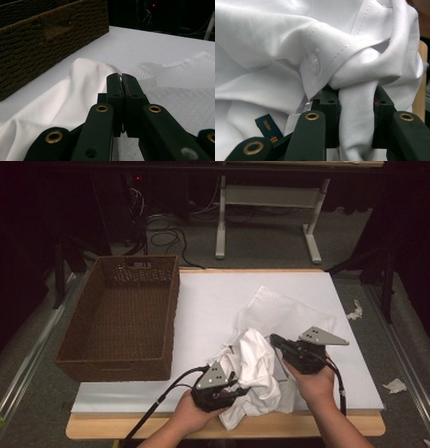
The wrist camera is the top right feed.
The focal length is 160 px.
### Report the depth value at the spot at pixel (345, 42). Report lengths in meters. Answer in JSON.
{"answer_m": 0.078}

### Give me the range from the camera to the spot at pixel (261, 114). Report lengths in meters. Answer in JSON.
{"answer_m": 0.154}

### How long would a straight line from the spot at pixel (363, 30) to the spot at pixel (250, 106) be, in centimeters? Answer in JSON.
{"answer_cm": 12.3}

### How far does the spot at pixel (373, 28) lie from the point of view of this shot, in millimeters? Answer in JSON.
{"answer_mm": 84}

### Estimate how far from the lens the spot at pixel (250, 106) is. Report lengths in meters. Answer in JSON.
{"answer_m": 0.155}

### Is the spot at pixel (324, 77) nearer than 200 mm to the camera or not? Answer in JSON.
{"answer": true}

